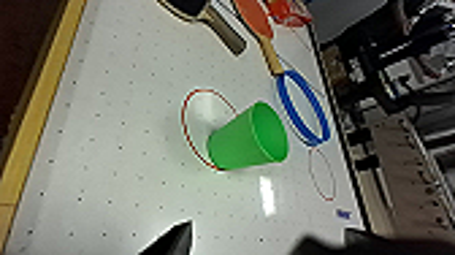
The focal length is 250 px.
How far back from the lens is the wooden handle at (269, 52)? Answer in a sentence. The wooden handle at (269, 52) appears at a camera distance of 0.561 m.
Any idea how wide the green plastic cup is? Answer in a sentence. The green plastic cup is roughly 0.057 m across.
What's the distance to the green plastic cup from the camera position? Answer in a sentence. From where the picture was taken, the green plastic cup is about 0.276 m away.
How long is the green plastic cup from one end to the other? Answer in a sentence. The longest measurement of the green plastic cup is around 0.099 m.
